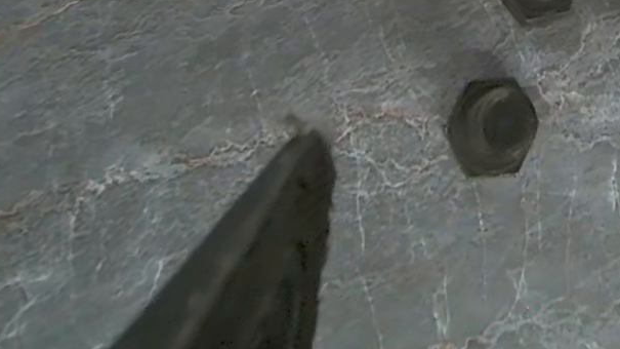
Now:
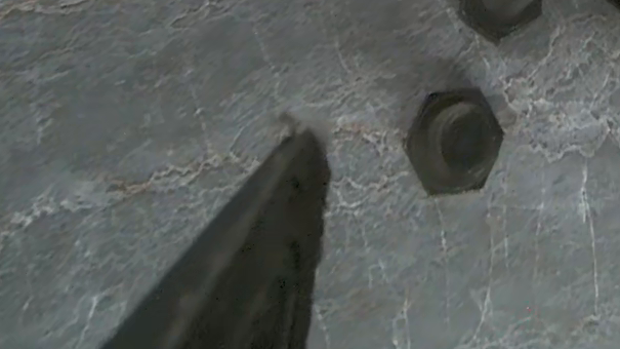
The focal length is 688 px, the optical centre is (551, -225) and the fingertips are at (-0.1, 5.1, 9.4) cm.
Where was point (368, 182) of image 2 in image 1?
[410, 164]
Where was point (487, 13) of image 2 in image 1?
out of view
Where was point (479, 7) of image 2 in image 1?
out of view
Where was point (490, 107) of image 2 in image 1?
[526, 95]
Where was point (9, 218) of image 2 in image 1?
[85, 185]
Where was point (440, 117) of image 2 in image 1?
[480, 101]
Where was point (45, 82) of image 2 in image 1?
[116, 62]
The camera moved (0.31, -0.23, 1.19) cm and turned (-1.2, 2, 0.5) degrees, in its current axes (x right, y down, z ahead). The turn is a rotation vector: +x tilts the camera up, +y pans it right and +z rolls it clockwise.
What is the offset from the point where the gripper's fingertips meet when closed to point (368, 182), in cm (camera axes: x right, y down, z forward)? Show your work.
Same point in image 1: (410, 164)
Lens distortion: small
With the camera's turn undone = (410, 164) rotated by (1.2, -2, -0.5) degrees = (390, 149)
Parallax in y = 149 - 182 = -33 px
Pixels from centre = 149 - (-225) = 374 px
Depth = (focal length * move down - pixels from centre * move ahead) / parallax = (688 * (-0.23) - 374 * 1.19) / (-33) = (-158.24 - 445.06) / (-33) = -603.3 / (-33) = 18.3 cm
Right of the camera: about -4.9 cm
Down from the camera: about 10.1 cm
Offset = (right, down, depth) - fingertips = (-4.9, 10.1, 18.3) - (-0.1, 5.1, 9.4) = (-4.8, 5.0, 8.9) cm
Is that point where the fingertips would close? no
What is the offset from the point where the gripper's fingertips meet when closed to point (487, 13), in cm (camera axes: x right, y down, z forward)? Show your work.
Same point in image 1: out of view, so can't triangulate
Depth by eye: about 19.8 cm
Right of the camera: about -1.9 cm
Down from the camera: about 6.4 cm
Offset = (right, down, depth) - fingertips = (-1.9, 6.4, 19.8) - (-0.1, 5.1, 9.4) = (-1.8, 1.3, 10.4) cm
Is that point where the fingertips would close? no
